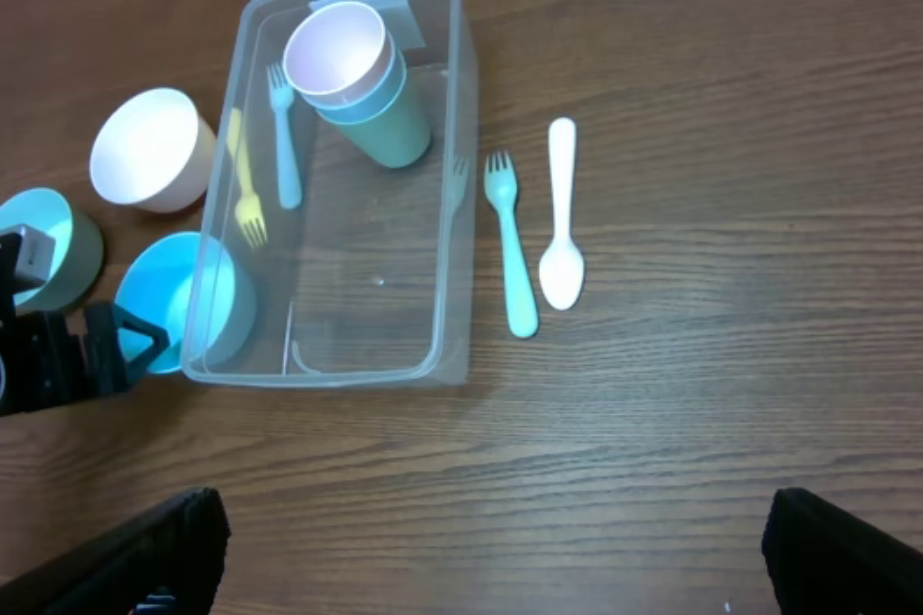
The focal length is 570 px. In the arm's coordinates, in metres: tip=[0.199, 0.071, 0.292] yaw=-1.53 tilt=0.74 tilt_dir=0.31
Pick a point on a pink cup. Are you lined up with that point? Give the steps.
Pink cup: at (338, 55)
Going straight down, the gripper lands at: (596, 486)
Error right in the image ≈ -0.157 m
Error up in the image ≈ 0.288 m
Image right, in the arm's axes = (cos(yaw), sin(yaw)) = (cos(-1.53), sin(-1.53)) = (0.041, -0.999)
Image up, in the arm's axes = (-sin(yaw), cos(yaw)) = (0.999, 0.041)
Move = error right × image right + error up × image up = -0.157 × (0.041, -0.999) + 0.288 × (0.999, 0.041) = (0.281, 0.169) m
Target = tip + move = (0.199, 0.071) + (0.281, 0.169) = (0.480, 0.240) m
Length of the move = √(0.281² + 0.169²) = 0.328 m
Lined up (within 0.02 m)? 0.328 ≥ 0.02, so no
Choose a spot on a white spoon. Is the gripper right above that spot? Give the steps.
White spoon: at (559, 263)
Going straight down, the gripper lands at: (596, 486)
Error right in the image ≈ -0.021 m
Error up in the image ≈ 0.159 m
Image right, in the arm's axes = (cos(yaw), sin(yaw)) = (cos(-1.53), sin(-1.53)) = (0.041, -0.999)
Image up, in the arm's axes = (-sin(yaw), cos(yaw)) = (0.999, 0.041)
Move = error right × image right + error up × image up = -0.021 × (0.041, -0.999) + 0.159 × (0.999, 0.041) = (0.158, 0.027) m
Target = tip + move = (0.199, 0.071) + (0.158, 0.027) = (0.357, 0.098) m
Length of the move = √(0.158² + 0.027²) = 0.160 m
Lined up (within 0.02 m)? 0.160 ≥ 0.02, so no
